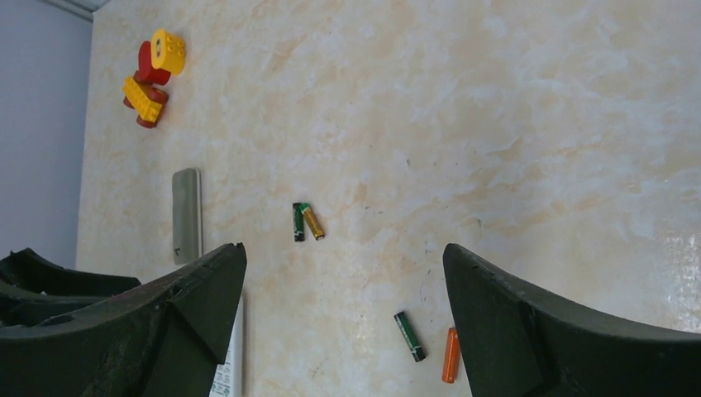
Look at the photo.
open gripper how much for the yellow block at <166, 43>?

5.4 centimeters.

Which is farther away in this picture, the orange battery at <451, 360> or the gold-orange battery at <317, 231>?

The gold-orange battery.

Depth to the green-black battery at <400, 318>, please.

31.7 centimeters.

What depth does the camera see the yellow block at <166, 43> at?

52.9 centimeters.

